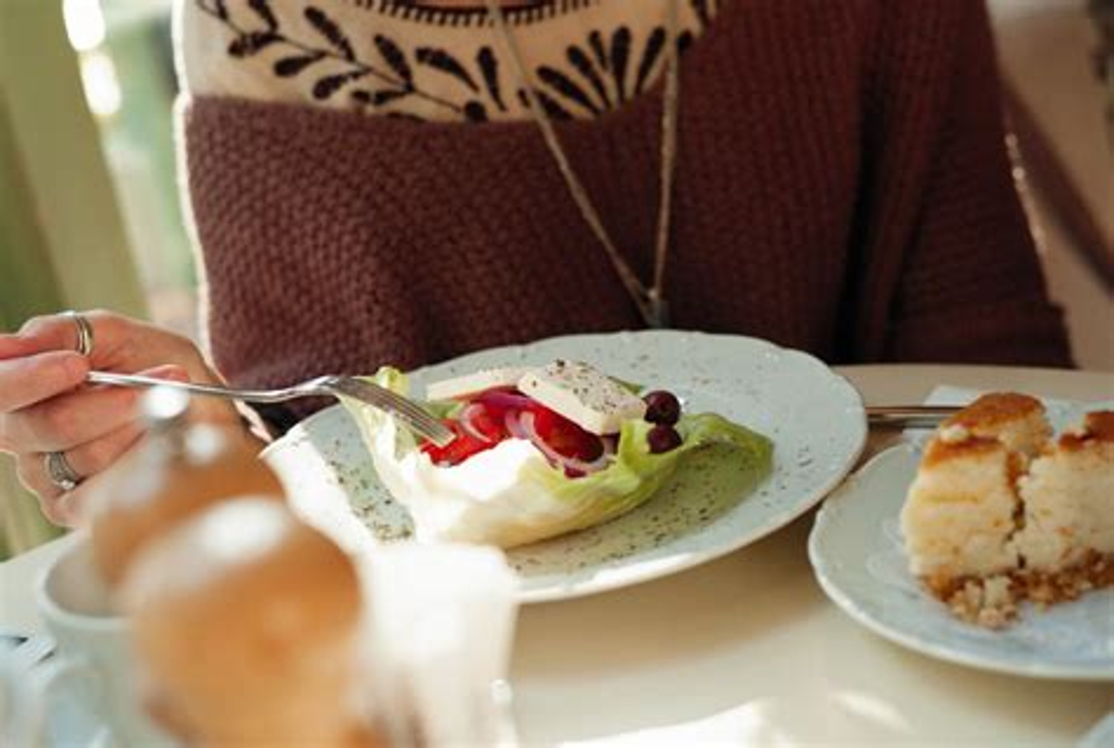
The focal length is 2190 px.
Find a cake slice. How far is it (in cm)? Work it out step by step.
Pixel: (974, 504)
Edge pixels: (953, 608), (995, 393)
Span in pixels = sqrt((995 - 953)^2 + (608 - 393)^2) = 219 px
True span ≈ 8.6 cm
Distance = focal length * true span / span in pixels = 2190 * 8.6 / 219 = 86.0 cm
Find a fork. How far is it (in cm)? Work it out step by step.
Pixel: (302, 391)
Edge pixels: (90, 372), (452, 433)
Span in pixels = sqrt((452 - 90)^2 + (433 - 372)^2) = 367 px
True span ≈ 16.6 cm
Distance = focal length * true span / span in pixels = 2190 * 16.6 / 367 = 99.1 cm
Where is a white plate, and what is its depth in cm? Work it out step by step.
Pixel: (666, 518)
Edge pixels: (294, 495), (863, 429)
Span in pixels = sqrt((863 - 294)^2 + (495 - 429)^2) = 573 px
True span ≈ 25.9 cm
Distance = focal length * true span / span in pixels = 2190 * 25.9 / 573 = 99.0 cm
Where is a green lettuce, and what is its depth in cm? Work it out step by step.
Pixel: (527, 481)
Edge pixels: (386, 481), (772, 462)
Span in pixels = sqrt((772 - 386)^2 + (481 - 462)^2) = 386 px
True span ≈ 16.3 cm
Distance = focal length * true span / span in pixels = 2190 * 16.3 / 386 = 92.5 cm
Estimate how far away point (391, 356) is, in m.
1.242
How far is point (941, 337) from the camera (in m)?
1.279
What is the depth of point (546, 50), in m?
1.266
